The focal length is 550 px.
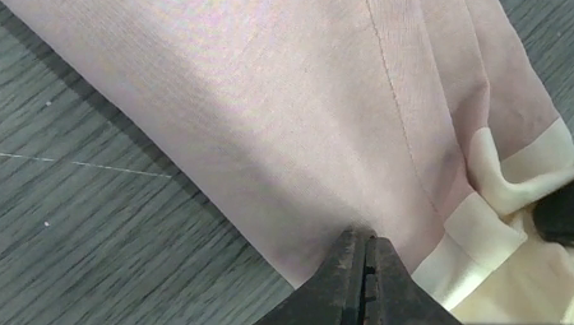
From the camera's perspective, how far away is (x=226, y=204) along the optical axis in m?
0.14

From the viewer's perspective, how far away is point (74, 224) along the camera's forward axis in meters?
0.13

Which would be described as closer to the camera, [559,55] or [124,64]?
[124,64]

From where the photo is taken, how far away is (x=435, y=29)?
0.475 feet

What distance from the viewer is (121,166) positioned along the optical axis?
5.08 inches

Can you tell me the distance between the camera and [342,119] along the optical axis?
14.0 centimetres

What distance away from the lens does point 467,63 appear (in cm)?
14.8

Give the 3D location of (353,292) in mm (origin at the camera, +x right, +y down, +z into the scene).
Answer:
(12, 23, 97)

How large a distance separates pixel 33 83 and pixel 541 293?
0.12 m

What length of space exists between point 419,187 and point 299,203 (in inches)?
1.36

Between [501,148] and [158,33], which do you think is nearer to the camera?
[158,33]

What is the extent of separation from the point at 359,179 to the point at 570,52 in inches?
3.41

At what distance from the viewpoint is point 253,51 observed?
0.13 m

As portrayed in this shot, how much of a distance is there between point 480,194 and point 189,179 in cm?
7.4

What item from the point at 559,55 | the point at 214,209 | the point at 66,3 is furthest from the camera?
the point at 559,55

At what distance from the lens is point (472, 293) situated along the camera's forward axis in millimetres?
145

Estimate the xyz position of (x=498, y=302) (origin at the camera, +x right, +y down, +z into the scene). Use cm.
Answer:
(5.6, 3.7, 13.9)

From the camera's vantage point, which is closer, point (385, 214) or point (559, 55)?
point (385, 214)

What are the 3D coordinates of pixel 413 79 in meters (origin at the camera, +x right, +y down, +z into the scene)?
(0.034, -0.022, 0.144)

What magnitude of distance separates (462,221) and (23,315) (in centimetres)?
10.6

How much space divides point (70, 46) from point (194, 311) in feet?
0.22

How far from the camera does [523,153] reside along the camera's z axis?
149 mm

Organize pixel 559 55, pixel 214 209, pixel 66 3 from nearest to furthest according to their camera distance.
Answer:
pixel 66 3
pixel 214 209
pixel 559 55
